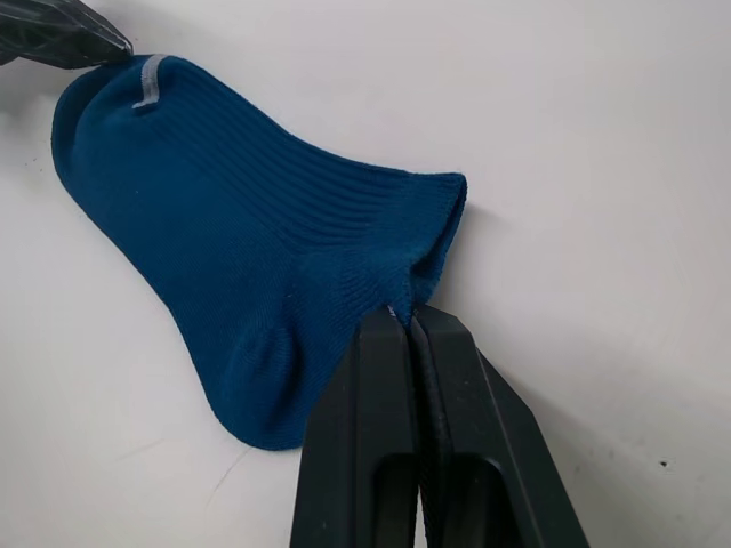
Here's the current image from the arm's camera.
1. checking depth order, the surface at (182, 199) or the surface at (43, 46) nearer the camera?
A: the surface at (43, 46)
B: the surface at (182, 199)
B
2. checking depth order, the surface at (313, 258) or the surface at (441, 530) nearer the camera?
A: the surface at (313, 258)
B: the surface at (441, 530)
B
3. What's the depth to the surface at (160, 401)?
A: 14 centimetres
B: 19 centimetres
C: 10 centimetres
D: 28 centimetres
A
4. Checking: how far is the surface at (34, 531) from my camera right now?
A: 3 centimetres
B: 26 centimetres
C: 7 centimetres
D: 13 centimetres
D
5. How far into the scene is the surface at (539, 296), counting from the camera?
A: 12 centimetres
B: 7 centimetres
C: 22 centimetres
A
